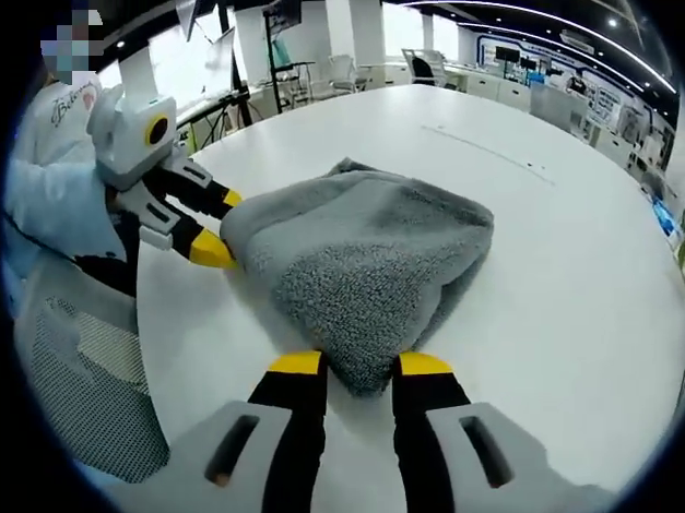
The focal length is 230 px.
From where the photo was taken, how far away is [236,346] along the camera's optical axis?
157 millimetres

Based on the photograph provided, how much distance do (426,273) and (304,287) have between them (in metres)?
0.07

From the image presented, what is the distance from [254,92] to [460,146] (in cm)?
213.6

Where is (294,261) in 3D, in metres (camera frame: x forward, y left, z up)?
(0.128, 0.027, -0.003)

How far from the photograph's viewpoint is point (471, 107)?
20.77 inches

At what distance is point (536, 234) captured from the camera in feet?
0.60

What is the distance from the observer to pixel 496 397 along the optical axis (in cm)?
10.5

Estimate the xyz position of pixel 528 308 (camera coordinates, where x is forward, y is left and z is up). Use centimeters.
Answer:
(13.9, -15.0, -4.4)

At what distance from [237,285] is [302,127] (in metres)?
0.43

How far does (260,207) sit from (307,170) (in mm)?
165

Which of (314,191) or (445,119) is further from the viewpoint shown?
(445,119)

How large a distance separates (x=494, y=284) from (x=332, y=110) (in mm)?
602

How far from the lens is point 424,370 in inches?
3.25

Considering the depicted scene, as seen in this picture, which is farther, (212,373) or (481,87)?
(481,87)

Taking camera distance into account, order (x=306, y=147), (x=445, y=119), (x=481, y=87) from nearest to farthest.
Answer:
(x=306, y=147)
(x=445, y=119)
(x=481, y=87)

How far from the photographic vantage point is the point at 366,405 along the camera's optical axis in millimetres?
121

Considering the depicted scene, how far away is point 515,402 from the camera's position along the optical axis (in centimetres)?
9.8

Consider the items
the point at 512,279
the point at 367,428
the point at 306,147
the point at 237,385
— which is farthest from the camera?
the point at 306,147

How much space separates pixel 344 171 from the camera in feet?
0.79

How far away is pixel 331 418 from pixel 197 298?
0.541 feet

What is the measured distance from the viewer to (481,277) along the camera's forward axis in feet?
0.55

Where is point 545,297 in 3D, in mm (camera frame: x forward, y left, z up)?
(139, -175, -38)
